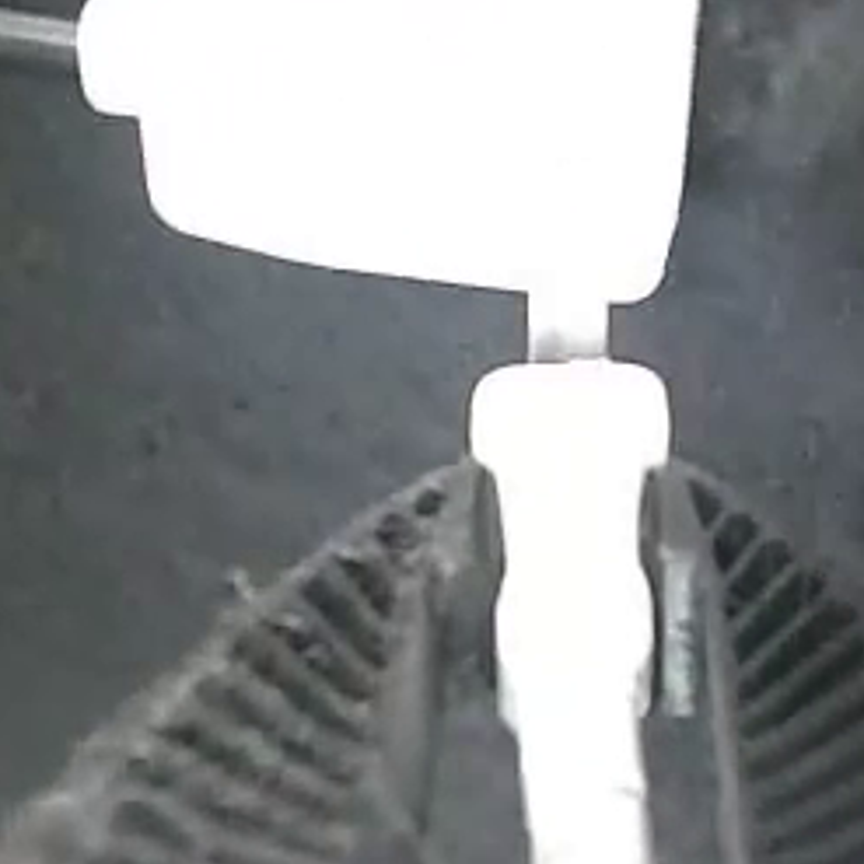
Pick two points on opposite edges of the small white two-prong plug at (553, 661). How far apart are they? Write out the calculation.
Real size ~ 1.2 cm
Opposite edges: (498, 661), (652, 661)
Size in the image = 652 - 498 = 154 px
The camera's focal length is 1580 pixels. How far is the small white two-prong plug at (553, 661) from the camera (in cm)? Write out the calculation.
Depth = focal length * real size / size in the image = 1580 * 1.2 / 154 = 12.3 cm
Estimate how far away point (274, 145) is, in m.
0.142
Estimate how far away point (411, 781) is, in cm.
10.1
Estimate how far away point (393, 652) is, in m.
0.106
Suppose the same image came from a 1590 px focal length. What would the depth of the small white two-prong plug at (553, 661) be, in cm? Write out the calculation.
Depth = focal length * real size / size in the image = 1590 * 1.2 / 154 = 12.4 cm
